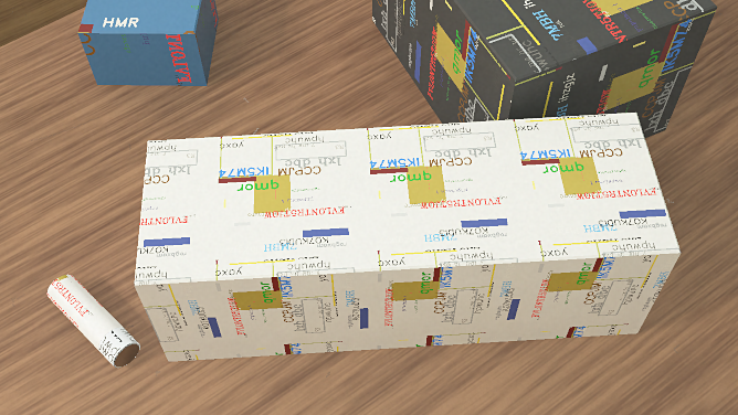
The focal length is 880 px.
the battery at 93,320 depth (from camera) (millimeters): 383
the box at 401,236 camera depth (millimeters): 342
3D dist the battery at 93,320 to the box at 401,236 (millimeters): 144
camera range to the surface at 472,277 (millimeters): 343
